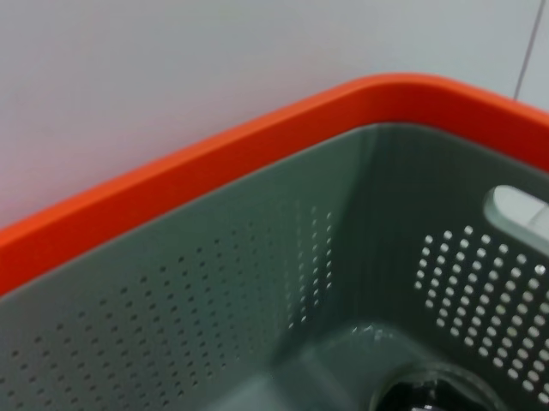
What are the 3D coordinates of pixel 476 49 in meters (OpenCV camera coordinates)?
(0.142, -0.110, 0.362)

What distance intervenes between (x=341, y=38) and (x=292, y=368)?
0.216 m

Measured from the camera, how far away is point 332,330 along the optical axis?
1.212 feet

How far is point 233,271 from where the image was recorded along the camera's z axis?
277mm

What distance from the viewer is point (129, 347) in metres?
0.261

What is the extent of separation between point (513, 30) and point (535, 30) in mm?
37

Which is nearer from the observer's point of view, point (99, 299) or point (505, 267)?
point (99, 299)

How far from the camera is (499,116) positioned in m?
0.239

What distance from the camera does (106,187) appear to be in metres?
0.206

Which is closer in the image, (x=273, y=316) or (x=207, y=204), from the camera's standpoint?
(x=207, y=204)

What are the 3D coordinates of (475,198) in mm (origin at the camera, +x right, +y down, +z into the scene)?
(106, -6, 270)

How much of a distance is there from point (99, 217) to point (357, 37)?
16.2 cm

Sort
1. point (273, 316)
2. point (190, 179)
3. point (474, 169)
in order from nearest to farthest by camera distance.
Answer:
point (190, 179), point (474, 169), point (273, 316)

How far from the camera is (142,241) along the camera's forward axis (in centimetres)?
22.7

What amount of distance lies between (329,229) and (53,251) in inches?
6.23

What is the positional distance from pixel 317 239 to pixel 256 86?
0.335 feet

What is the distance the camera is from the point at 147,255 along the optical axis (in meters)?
0.233

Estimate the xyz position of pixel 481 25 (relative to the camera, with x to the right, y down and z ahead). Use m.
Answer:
(0.141, -0.123, 0.351)

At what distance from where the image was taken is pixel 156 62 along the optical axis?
207mm

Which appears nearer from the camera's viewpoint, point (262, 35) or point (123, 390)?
point (262, 35)

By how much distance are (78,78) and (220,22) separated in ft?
0.206

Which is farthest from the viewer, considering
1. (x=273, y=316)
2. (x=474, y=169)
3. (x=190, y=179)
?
(x=273, y=316)

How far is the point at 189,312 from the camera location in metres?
0.274
